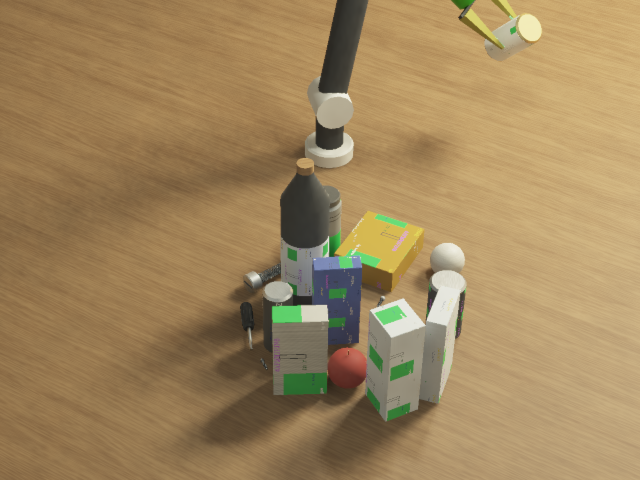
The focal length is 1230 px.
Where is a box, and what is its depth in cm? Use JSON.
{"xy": [394, 359], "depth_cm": 198.9}
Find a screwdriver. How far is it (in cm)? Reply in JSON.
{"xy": [247, 321], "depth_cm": 223.4}
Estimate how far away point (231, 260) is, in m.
2.395
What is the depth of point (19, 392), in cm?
212.1
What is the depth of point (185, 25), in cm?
308.3
